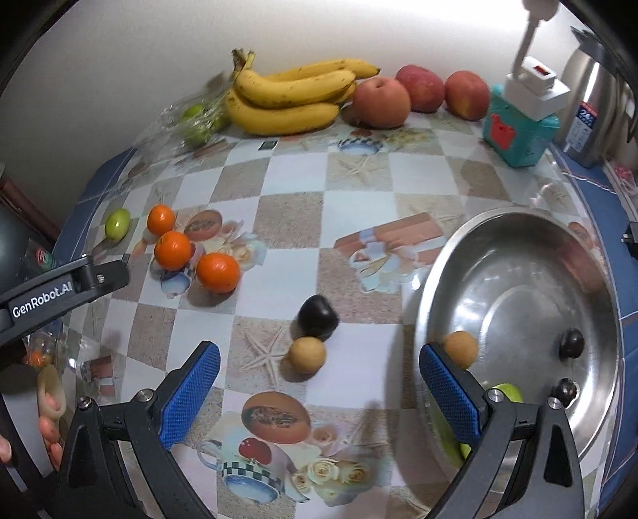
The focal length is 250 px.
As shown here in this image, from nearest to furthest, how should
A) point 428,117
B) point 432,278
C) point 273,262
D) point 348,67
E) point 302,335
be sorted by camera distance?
point 432,278, point 302,335, point 273,262, point 348,67, point 428,117

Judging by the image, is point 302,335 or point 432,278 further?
point 302,335

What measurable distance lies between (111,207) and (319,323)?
0.42 metres

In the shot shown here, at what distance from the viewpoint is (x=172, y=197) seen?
27.2 cm

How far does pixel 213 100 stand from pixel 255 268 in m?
0.35

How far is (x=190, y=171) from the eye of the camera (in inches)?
11.28

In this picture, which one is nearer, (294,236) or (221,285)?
(221,285)

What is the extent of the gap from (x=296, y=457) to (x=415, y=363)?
107mm

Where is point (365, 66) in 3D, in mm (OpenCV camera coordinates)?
(65, -279, 234)

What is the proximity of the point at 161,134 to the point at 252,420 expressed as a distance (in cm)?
39.8

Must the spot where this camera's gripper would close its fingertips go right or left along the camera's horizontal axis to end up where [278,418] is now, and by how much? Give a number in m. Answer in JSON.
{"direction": "left", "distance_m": 0.029}

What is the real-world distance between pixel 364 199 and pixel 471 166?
0.454 ft

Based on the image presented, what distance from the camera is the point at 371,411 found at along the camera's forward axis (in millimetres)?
145

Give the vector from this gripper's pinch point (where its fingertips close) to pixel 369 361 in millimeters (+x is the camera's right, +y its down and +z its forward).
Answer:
(35, 24, 31)

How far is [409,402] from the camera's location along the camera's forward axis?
143 millimetres

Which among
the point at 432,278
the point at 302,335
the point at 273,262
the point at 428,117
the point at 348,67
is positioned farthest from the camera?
the point at 428,117

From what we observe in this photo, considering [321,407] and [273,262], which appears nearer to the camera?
[321,407]

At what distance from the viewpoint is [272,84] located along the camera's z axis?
0.775 feet

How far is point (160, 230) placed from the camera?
0.751ft

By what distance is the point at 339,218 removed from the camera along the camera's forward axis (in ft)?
0.69

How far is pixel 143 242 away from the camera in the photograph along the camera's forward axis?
25.3 cm

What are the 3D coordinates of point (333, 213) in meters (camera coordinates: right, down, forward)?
(0.015, -0.054, 0.213)

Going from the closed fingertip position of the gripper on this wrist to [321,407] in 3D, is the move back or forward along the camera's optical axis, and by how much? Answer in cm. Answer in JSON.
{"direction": "forward", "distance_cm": 2.3}

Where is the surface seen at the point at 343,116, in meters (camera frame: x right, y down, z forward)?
(0.036, -0.216, 0.284)

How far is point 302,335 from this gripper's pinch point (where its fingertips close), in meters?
0.05

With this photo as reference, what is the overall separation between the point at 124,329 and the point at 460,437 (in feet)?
0.99

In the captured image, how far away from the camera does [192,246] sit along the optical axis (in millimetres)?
231
